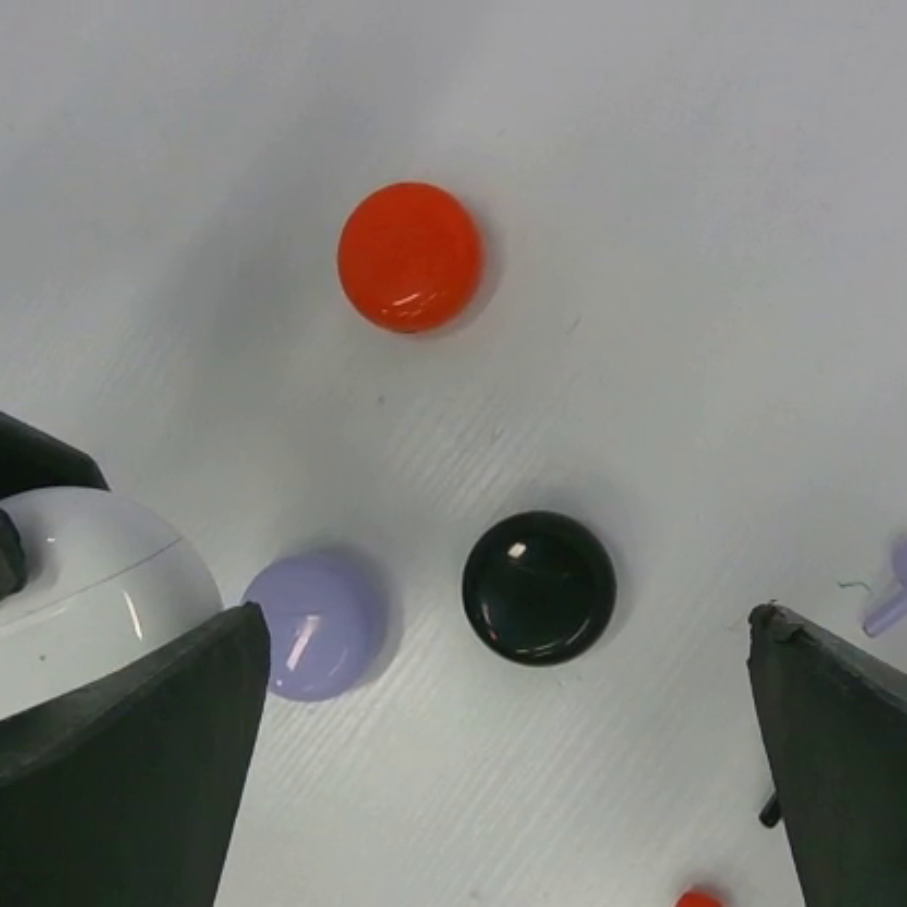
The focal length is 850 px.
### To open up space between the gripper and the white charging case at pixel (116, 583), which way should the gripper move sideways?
right

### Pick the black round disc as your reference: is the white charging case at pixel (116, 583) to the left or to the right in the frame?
left

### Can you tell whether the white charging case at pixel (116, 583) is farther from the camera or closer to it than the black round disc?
closer

